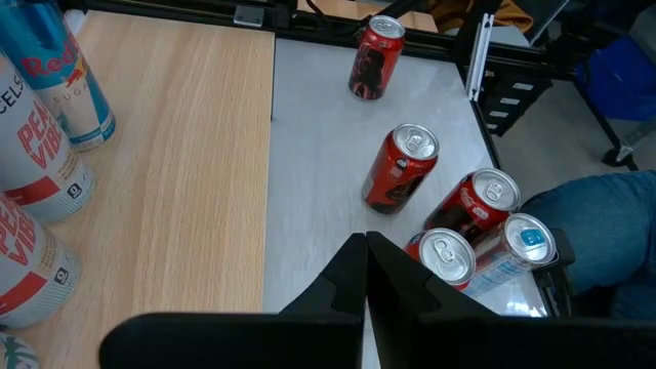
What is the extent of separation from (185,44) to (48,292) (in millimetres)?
264

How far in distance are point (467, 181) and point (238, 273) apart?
0.26m

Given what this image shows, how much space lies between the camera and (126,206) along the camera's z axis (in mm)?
240

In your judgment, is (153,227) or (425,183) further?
(425,183)

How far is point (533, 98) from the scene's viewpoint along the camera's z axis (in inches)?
29.92

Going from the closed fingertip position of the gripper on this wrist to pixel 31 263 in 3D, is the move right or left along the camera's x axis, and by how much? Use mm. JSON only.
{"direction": "left", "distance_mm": 162}

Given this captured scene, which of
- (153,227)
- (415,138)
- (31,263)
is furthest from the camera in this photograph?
(415,138)

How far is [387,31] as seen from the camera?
1.596 feet

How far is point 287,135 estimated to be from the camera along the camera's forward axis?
498mm

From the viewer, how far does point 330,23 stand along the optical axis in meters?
0.64

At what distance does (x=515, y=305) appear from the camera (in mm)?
423

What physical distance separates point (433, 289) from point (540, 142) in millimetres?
2109

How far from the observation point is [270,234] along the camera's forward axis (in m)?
0.41

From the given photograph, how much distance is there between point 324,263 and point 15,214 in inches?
11.57

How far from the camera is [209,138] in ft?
0.94

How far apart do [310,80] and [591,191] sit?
0.60 m

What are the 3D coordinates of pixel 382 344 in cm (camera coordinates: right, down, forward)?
(1.3, 3.8, 8.1)

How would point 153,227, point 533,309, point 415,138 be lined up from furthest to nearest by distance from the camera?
point 533,309
point 415,138
point 153,227

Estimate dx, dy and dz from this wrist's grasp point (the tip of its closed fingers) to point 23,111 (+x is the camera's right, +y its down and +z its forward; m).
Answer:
(-0.166, -0.058, 0.057)

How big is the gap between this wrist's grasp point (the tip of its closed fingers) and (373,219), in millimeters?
343

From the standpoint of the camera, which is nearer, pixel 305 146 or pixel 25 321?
pixel 25 321

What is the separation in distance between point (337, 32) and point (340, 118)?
0.21m

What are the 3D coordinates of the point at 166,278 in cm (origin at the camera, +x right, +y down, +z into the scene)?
(-10.9, 6.0, 21.9)

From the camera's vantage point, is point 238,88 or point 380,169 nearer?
point 238,88

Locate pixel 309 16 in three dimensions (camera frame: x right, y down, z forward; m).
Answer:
(-0.042, -0.328, 0.635)

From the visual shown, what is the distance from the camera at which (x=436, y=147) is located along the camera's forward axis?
1.222 feet

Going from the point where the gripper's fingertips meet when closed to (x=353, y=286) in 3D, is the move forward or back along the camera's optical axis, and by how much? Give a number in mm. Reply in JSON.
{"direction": "back", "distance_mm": 42}
